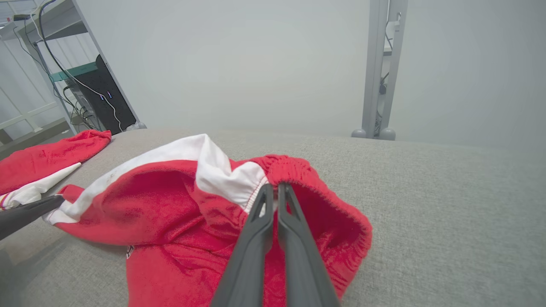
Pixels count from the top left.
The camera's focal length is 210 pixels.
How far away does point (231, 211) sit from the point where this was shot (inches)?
From the lens, point (231, 211) is about 4.7 inches away.
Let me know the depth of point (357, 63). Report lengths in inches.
The camera is separated from point (357, 63) by 19.7 inches.
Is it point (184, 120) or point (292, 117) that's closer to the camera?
Of point (184, 120) and point (292, 117), the lower depth value goes to point (292, 117).
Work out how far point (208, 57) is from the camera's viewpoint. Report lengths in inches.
In this image, the depth of point (208, 57) is roughly 25.6 inches.
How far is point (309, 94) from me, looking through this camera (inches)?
Point (309, 94) sits 23.1 inches from the camera.
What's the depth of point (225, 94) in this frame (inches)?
In this image, the depth of point (225, 94) is roughly 27.6 inches.
